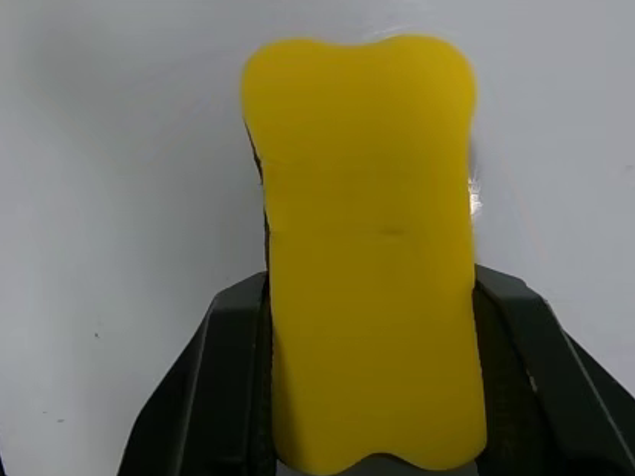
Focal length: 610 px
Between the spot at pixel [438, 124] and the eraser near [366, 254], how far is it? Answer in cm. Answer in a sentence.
A straight line from the eraser near [366, 254] to the spot at pixel [438, 124] would be 2.2 cm long.
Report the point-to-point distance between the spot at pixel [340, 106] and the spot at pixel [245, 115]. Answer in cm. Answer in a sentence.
distance from the spot at pixel [340, 106] to the spot at pixel [245, 115] is roughly 1.4 cm
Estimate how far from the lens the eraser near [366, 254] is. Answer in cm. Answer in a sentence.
The distance from the camera to the eraser near [366, 254] is 8.5 cm.
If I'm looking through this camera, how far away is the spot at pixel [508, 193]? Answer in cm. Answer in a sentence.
Looking through the camera, the spot at pixel [508, 193] is about 11.0 cm away.
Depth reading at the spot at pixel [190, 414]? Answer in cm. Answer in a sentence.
The depth at the spot at pixel [190, 414] is 6.5 cm.
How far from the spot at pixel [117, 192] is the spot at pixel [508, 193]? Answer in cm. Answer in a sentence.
The spot at pixel [508, 193] and the spot at pixel [117, 192] are 7.4 cm apart.
